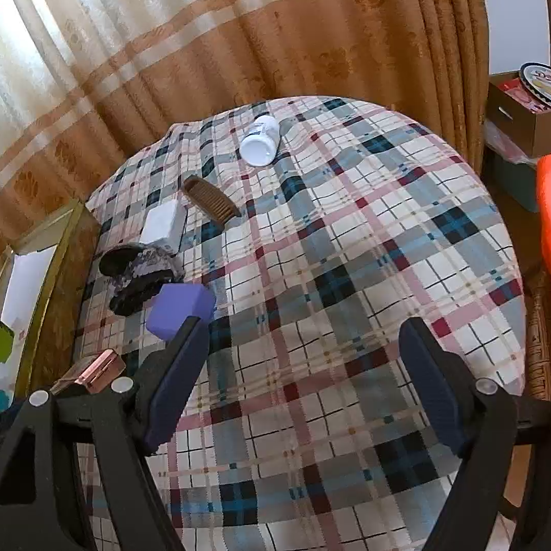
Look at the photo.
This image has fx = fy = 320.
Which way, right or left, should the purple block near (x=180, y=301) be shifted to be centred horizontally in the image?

right

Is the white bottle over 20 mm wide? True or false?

True

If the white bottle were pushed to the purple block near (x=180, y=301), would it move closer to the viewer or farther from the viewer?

closer

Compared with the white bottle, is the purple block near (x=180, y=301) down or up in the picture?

down

